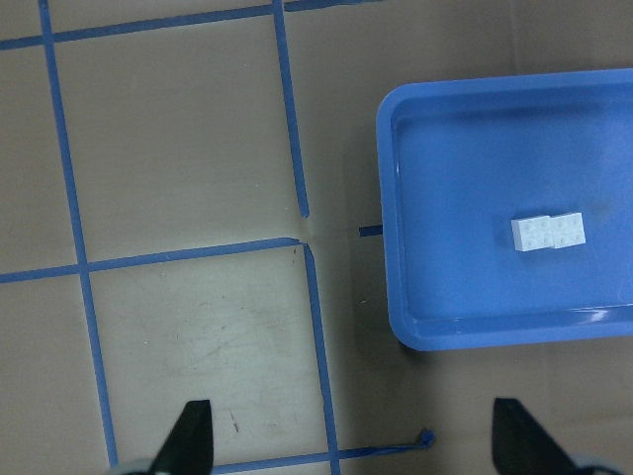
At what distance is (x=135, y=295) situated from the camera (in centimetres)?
49.1

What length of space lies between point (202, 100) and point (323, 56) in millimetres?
135

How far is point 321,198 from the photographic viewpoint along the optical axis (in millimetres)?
484

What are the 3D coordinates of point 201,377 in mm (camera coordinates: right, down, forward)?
(-130, 153, 496)

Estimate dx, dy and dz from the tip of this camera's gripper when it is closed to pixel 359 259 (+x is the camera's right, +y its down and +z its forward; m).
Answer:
(0.029, -0.034, 0.327)

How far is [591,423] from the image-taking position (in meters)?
0.499

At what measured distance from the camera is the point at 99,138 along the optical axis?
48.1 cm

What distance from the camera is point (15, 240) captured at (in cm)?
48.7

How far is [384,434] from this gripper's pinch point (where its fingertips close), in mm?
379

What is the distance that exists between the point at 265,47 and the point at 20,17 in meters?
0.257

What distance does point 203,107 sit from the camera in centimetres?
47.9

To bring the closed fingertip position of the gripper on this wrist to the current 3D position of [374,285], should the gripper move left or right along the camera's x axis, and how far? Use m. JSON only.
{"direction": "right", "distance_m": 0.045}

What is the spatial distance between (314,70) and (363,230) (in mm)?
174

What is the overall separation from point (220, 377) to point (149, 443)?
0.354 ft

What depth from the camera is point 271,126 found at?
480 mm

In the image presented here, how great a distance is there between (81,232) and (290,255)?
0.223 metres

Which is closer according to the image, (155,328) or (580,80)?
(580,80)

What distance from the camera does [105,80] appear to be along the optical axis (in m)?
0.477

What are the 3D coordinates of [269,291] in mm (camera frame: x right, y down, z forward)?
(-55, 59, 490)

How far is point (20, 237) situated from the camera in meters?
0.487

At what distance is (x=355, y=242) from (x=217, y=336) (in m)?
0.180

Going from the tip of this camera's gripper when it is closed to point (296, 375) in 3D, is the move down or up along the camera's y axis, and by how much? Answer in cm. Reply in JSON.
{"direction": "down", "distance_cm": 9.2}

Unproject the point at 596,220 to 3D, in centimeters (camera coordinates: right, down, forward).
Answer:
(29.3, -1.8, 48.5)
